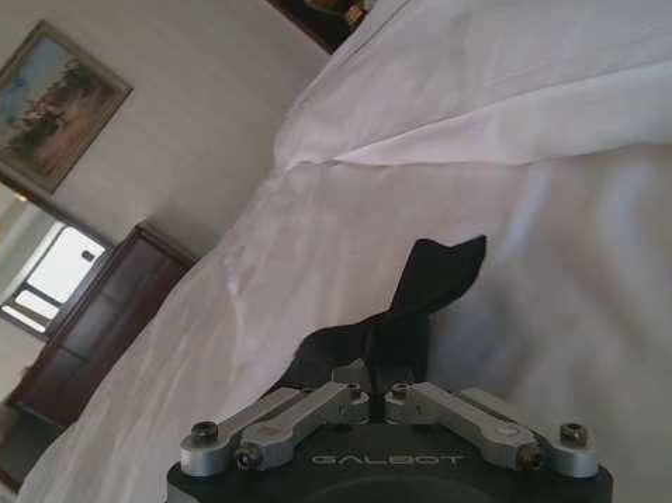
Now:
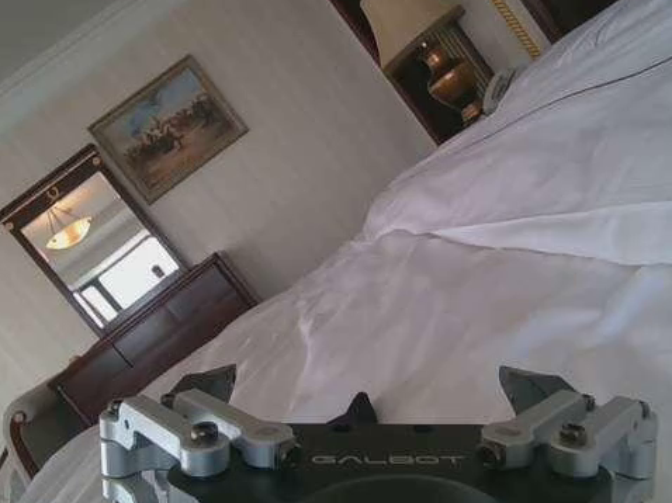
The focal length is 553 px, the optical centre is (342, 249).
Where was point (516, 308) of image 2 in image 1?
[420, 234]
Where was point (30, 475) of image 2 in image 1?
[18, 495]
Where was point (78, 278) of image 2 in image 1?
[4, 289]
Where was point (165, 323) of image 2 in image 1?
[107, 310]
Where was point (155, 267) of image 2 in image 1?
[84, 253]
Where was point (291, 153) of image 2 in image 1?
[185, 102]
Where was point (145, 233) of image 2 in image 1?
[60, 223]
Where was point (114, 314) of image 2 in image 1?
[55, 312]
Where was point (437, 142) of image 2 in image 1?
[331, 53]
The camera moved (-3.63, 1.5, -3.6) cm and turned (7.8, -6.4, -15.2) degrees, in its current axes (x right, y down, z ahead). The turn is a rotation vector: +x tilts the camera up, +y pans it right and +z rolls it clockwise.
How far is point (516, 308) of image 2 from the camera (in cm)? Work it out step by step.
Same point in image 1: (420, 234)
Lens distortion: small
Without the rotation = (420, 234) rotated by (-7.8, 6.4, 15.2) degrees = (476, 339)
Parallax in x = 476 - 516 = -40 px
Pixels from centre = 476 - 342 = 134 px
Depth = (focal length * move right - pixels from centre * move ahead) / parallax = (553 * (-3.63) - 134 * (-3.6)) / (-40) = (-2007.39 - (-482.4)) / (-40) = -1524.99 / (-40) = 38.1 cm
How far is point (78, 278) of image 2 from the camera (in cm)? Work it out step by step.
Same point in image 1: (4, 289)
Lens distortion: small
Without the rotation = (4, 289) rotated by (-7.8, 6.4, 15.2) degrees = (73, 282)
Parallax in x = 73 - 78 = -5 px, too small to triangulate
Depth: about 338.7 cm
